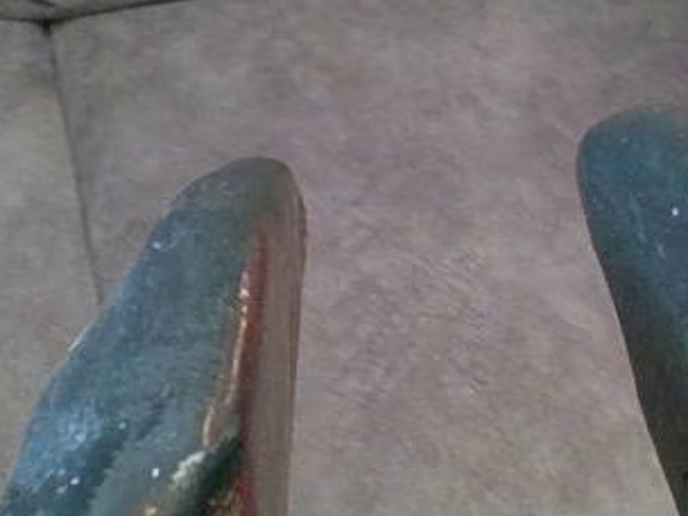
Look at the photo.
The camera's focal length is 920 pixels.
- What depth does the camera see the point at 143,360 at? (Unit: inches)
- ~2.4 inches
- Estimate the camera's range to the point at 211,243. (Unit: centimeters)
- ~7.1 centimeters
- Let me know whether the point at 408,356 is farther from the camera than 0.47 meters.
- nope
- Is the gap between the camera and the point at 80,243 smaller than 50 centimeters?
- yep
